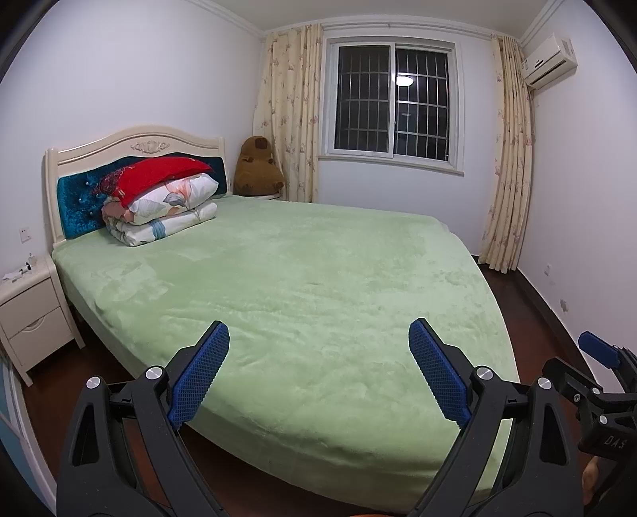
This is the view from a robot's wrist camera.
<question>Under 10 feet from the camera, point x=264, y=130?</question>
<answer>yes</answer>
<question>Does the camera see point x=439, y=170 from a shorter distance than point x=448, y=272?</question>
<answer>no</answer>
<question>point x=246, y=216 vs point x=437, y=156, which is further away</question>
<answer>point x=437, y=156</answer>
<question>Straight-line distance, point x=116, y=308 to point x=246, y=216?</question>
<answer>3.7 feet</answer>
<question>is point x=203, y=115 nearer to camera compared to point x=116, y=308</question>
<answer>no</answer>
